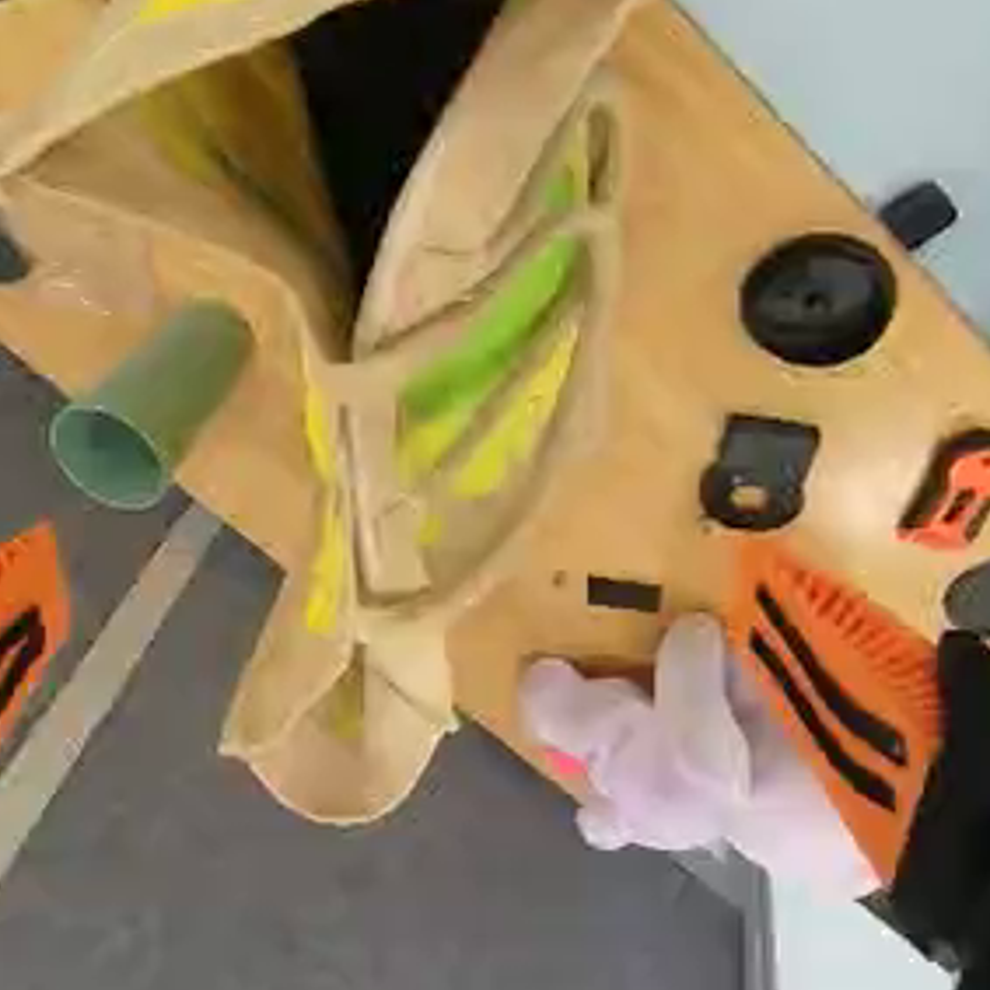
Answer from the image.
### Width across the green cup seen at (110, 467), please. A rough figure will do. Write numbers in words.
seventy-two millimetres

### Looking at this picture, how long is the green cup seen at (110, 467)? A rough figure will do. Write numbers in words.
one hundred eighty-three millimetres

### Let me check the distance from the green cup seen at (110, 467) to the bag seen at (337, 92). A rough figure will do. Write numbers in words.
three hundred seventeen millimetres

